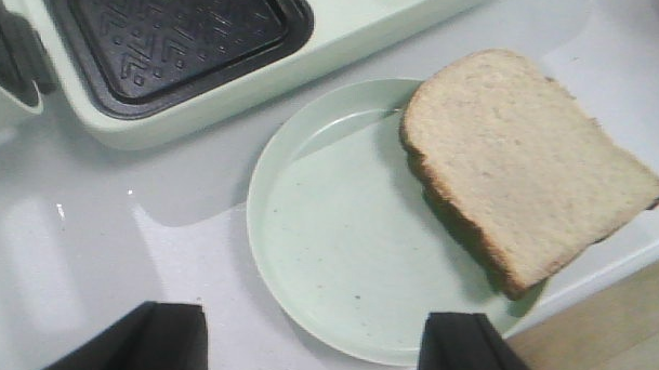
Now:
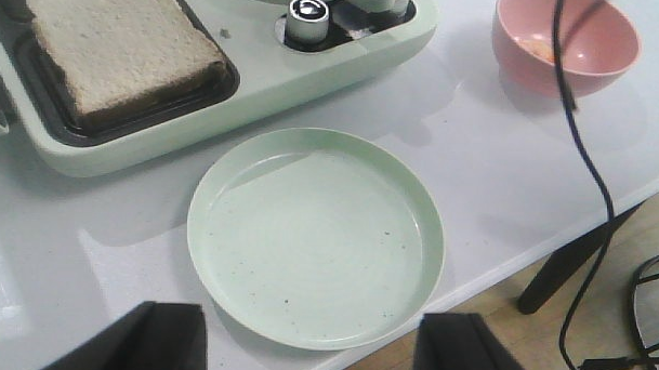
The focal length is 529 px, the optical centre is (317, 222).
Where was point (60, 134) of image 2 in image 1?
[105, 104]
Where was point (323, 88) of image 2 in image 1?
[415, 24]
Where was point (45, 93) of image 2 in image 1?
[87, 51]
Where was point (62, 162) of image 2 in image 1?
[107, 137]
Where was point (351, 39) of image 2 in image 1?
out of view
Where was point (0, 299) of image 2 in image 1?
[55, 286]
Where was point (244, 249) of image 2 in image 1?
[315, 233]
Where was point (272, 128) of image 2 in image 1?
[351, 76]
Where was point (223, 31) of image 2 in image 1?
out of view
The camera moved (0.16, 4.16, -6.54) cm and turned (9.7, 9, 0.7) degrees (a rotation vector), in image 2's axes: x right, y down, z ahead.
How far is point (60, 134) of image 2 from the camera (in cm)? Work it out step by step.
Match in image 1: (105, 104)
Lens distortion: small
Corrected for the turn = (105, 104) rotated by (-9.7, -9, -0.7) degrees = (7, 193)
Parallax in y = 193 - 134 = 59 px
Pixels from centre = 193 - 222 = -29 px
Depth = (focal length * move down - pixels from centre * move ahead) / parallax = (529 * 4.16 - (-29) * (-6.54)) / 59 = (2200.64 - 189.66) / 59 = 2010.98 / 59 = 34.1 cm
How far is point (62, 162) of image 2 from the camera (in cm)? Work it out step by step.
Match in image 1: (107, 137)
Lens distortion: small
Corrected for the turn = (107, 137) rotated by (-9.7, -9, -0.7) degrees = (6, 228)
Parallax in y = 228 - 162 = 66 px
Pixels from centre = 228 - 222 = 6 px
Depth = (focal length * move down - pixels from centre * move ahead) / parallax = (529 * 4.16 - 6 * (-6.54)) / 66 = (2200.64 - (-39.24)) / 66 = 2239.88 / 66 = 33.9 cm
